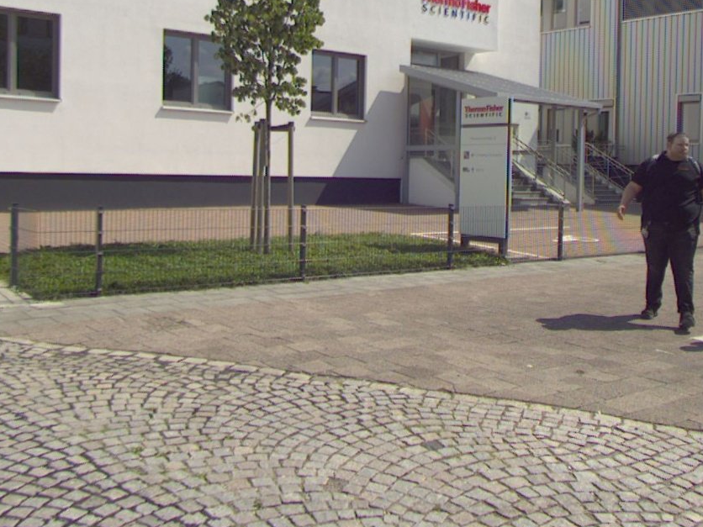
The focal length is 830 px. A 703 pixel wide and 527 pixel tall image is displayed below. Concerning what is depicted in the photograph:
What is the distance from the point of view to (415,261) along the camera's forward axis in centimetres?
1137

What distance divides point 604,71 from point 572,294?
1039 inches

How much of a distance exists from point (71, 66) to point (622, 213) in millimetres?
13334

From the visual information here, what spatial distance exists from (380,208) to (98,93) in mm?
7265

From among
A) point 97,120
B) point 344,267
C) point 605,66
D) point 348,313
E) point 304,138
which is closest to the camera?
point 348,313

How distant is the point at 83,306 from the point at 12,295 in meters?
0.94

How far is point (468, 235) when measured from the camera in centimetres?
1337

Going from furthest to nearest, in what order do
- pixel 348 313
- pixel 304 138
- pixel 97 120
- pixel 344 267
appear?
pixel 304 138
pixel 97 120
pixel 344 267
pixel 348 313

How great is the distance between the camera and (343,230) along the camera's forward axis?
1577cm

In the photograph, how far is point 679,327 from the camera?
815 centimetres

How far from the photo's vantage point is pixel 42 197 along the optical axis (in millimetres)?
17629

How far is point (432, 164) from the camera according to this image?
22976 mm

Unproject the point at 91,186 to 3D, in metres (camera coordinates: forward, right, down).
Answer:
(18.33, -5.71, -1.64)

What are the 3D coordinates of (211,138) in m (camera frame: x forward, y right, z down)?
(19.98, -3.37, -2.91)

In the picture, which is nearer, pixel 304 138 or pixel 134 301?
pixel 134 301

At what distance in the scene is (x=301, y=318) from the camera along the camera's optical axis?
25.6 ft

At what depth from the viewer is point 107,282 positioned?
8735 mm

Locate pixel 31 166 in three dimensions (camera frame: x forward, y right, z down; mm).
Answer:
(17433, -6700, -1980)

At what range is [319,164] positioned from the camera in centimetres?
2203

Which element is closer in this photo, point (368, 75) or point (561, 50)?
point (368, 75)

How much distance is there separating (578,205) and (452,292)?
15342 millimetres

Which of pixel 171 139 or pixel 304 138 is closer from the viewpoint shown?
pixel 171 139

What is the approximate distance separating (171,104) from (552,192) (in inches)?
445
